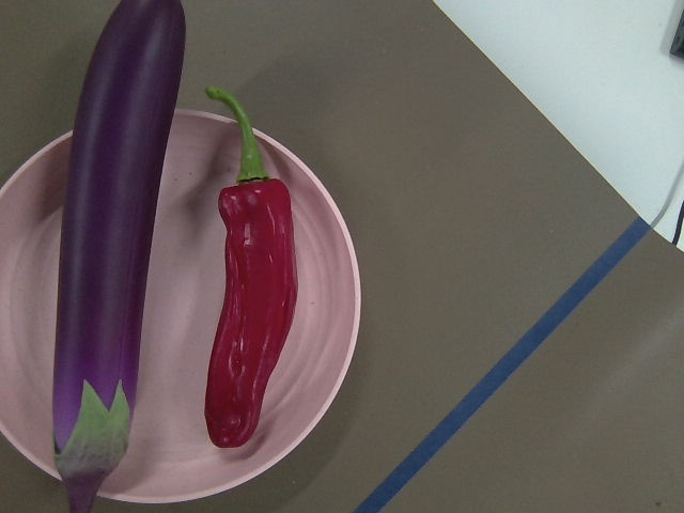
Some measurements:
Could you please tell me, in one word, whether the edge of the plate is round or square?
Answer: Round
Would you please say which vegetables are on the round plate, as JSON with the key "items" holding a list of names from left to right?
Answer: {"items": ["eggplant", "chili"]}
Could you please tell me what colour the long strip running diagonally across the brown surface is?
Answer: Dark blue
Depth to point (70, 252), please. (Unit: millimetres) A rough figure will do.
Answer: Its depth is about 222mm.
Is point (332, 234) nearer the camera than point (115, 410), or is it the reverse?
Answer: Point (115, 410) is closer to the camera.
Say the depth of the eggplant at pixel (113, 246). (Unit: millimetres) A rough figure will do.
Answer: The camera is 223mm from the eggplant at pixel (113, 246).
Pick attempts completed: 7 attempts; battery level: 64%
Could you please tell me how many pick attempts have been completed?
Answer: 7 attempts
